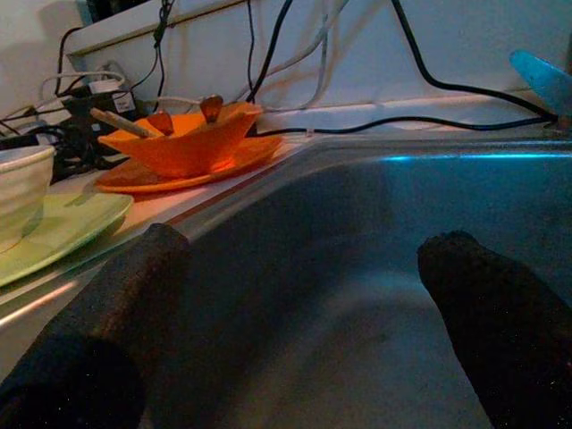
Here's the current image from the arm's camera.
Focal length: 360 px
the depth at the pale green plate at (63,224) (centimetres)? Answer in JSON.
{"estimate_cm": 30.4}
The surface at (332,161) is how far from the camera (centimetres)? Answer in JSON.
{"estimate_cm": 39.5}
Can you tell me which is farther away, the orange plate at (184,142) or the surface at (202,246)? Answer in JSON.
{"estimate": "orange plate at (184,142)"}
Distance to the surface at (312,389) exceeds distance to the surface at (507,357) by how much (centimetres)? Answer in JSON.
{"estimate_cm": 26.6}
